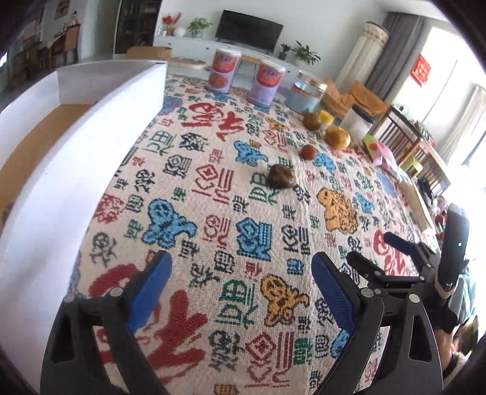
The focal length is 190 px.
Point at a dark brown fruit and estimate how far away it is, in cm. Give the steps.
Position in the image: (281, 177)
Edge pixels: (267, 176), (294, 176)
Size in pixels = 294 - 267 = 27 px
True size ≈ 3.8 cm
Depth = focal length × true size / size in pixels = 190 × 3.8 / 27 = 26.7 cm
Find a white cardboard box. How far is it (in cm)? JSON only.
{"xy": [91, 121], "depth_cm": 12.0}
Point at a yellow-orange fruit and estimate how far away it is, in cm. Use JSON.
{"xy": [337, 137], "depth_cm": 39.2}
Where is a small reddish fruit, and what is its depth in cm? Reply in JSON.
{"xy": [308, 151], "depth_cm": 32.6}
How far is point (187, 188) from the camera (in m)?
0.223
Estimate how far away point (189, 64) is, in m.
1.845
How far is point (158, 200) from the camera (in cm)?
20.1
